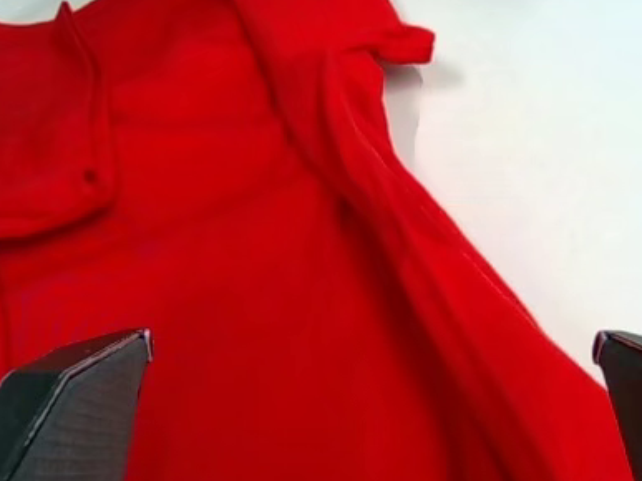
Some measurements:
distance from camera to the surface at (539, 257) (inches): 8.1
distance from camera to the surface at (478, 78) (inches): 10.6
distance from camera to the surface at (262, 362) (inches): 7.1
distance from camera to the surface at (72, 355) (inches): 3.2
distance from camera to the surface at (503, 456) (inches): 5.8
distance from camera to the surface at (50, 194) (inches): 9.1
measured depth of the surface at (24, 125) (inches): 10.2
